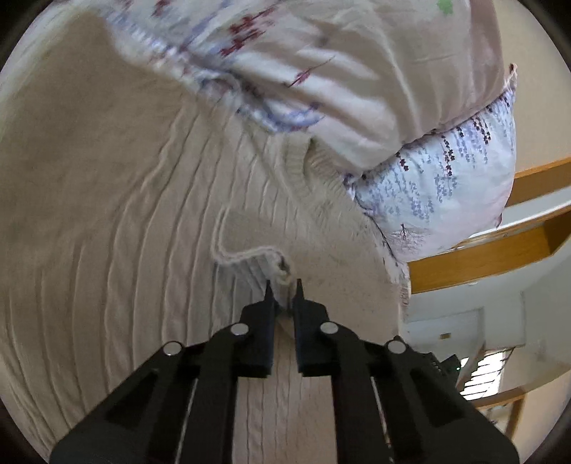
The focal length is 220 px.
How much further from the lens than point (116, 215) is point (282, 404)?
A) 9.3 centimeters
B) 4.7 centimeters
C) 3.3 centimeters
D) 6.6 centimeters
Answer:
B) 4.7 centimeters
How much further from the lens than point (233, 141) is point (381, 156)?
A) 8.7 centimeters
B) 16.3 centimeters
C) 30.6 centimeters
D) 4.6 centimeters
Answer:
A) 8.7 centimeters
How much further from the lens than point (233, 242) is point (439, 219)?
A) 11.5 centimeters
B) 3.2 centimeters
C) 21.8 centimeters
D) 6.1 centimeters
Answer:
C) 21.8 centimeters
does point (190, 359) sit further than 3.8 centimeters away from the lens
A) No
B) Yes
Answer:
B) Yes
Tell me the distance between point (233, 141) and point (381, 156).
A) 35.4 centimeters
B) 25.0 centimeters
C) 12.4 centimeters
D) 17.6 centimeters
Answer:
D) 17.6 centimeters
